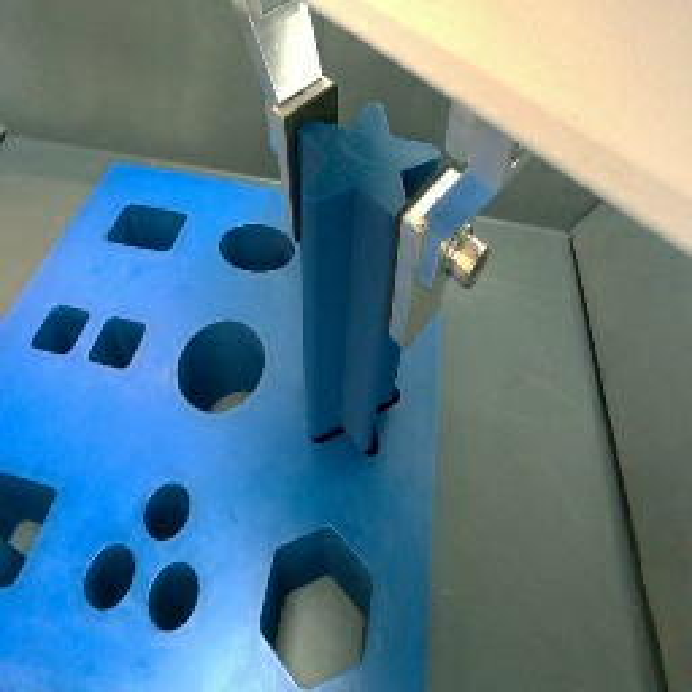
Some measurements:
What's the range from the camera to the point at (517, 423), in centimetres? A rough figure will do. Digits only.
Answer: 26
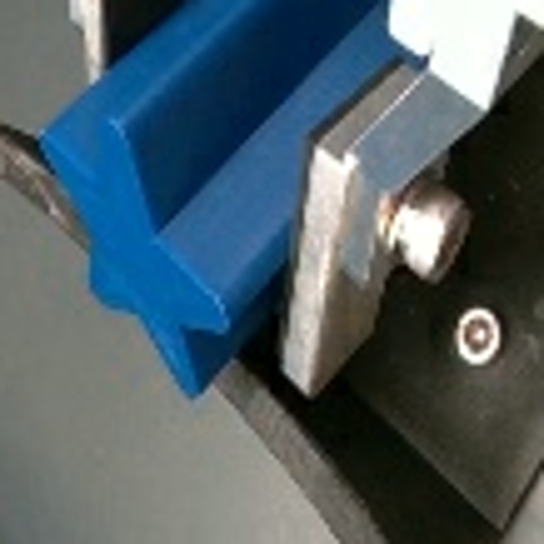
What's the range from the camera to the point at (476, 381), in centimetres? A rough figure will do. Digits only.
Answer: 18
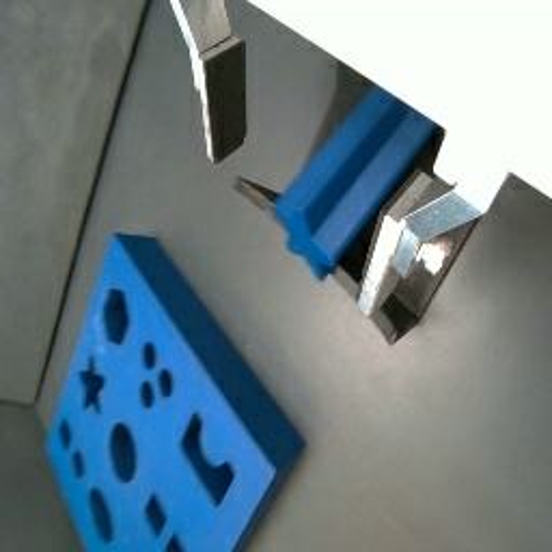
What's the range from the camera to the point at (74, 33), in centimetres? A rough figure will do. Digits only.
Answer: 36
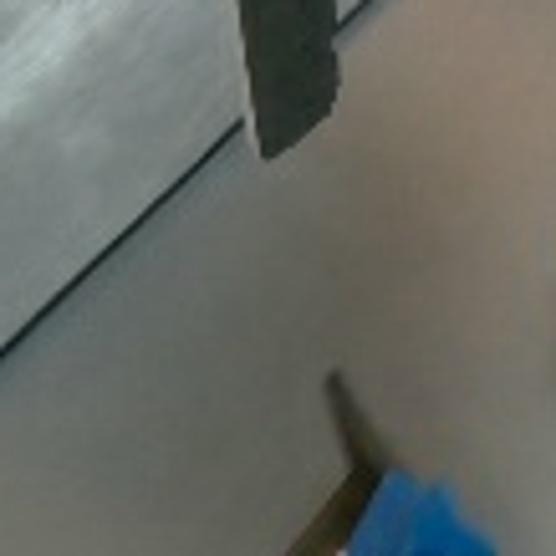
What's the range from the camera to the point at (109, 7), in centimetres? A rough figure will do. Digits only.
Answer: 41
